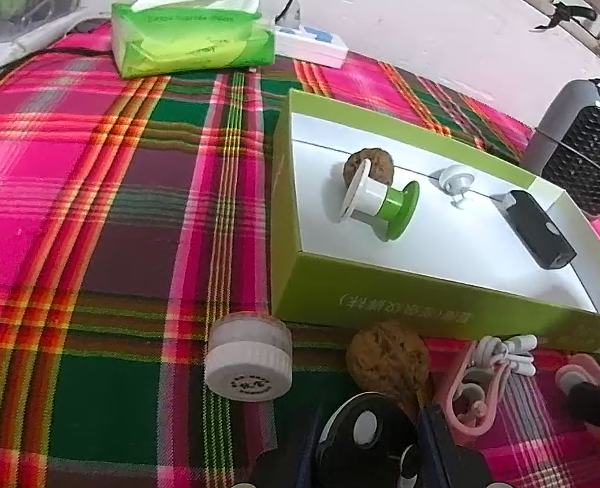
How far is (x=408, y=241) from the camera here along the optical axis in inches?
8.33

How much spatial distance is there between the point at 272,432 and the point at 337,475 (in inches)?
1.22

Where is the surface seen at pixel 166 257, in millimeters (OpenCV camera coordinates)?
(-56, 4, 160)

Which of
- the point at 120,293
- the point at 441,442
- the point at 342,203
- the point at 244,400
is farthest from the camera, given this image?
the point at 342,203

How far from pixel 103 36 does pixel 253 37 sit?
17.8 centimetres

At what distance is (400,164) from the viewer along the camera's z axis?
269mm

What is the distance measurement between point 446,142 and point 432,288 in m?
0.156

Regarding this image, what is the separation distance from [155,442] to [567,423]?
18.6 centimetres

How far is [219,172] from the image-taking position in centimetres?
21.2

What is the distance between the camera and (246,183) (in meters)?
0.211

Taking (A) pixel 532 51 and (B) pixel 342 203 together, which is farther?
(A) pixel 532 51

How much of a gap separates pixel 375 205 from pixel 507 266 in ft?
0.348

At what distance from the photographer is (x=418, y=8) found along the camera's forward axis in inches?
19.56

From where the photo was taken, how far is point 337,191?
0.226m

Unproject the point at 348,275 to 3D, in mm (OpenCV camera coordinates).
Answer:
(16, 10, 133)

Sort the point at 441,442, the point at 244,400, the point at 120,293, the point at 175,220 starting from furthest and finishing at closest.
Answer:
the point at 175,220, the point at 120,293, the point at 244,400, the point at 441,442

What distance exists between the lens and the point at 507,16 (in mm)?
489

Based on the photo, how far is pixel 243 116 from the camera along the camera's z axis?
0.265 metres

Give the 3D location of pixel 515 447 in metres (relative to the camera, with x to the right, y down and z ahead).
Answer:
(0.090, 0.084, 0.133)

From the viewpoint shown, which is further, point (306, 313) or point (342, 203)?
point (342, 203)

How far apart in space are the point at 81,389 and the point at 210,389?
0.146ft

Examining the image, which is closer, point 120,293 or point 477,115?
point 120,293

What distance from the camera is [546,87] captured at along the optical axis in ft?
1.846
